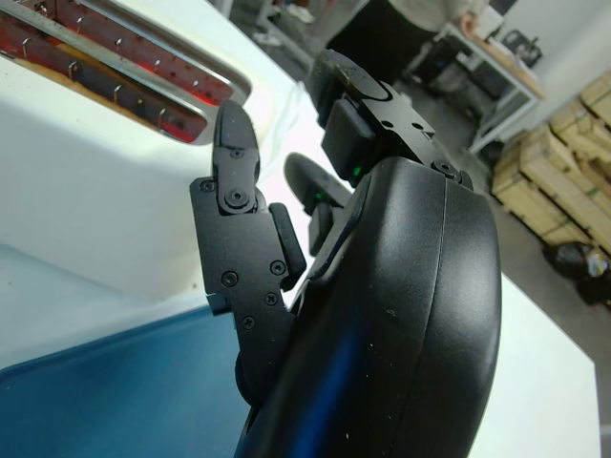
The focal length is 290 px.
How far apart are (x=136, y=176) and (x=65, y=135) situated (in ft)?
0.10

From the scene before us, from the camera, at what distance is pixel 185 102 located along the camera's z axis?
165 mm

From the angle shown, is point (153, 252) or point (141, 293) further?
point (141, 293)

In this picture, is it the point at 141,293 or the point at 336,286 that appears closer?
the point at 336,286

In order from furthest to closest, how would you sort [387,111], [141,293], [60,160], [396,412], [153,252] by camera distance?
[141,293] → [153,252] → [60,160] → [387,111] → [396,412]

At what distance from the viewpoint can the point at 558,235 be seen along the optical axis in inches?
95.14

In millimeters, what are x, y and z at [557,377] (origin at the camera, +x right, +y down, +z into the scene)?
(396, 232, 427)

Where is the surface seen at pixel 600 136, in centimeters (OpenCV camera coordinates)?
(238.8, -69.8, 219.5)

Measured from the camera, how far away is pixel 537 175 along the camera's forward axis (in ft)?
7.54

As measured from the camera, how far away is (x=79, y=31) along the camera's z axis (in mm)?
180

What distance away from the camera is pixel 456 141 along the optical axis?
2.81 m

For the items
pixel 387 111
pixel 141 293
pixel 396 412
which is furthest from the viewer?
pixel 141 293

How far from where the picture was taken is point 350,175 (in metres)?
0.11

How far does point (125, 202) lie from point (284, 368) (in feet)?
0.41

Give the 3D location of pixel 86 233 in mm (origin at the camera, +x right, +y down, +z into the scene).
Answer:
(-125, 5, 169)

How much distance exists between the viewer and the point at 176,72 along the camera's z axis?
0.19 meters

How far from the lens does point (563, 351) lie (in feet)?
1.54

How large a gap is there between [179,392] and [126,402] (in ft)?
0.11

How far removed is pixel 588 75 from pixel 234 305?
4.12 m

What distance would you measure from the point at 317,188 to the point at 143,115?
0.11m

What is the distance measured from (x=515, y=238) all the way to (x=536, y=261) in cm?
24.2

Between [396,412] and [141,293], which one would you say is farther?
[141,293]

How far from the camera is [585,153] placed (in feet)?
7.50
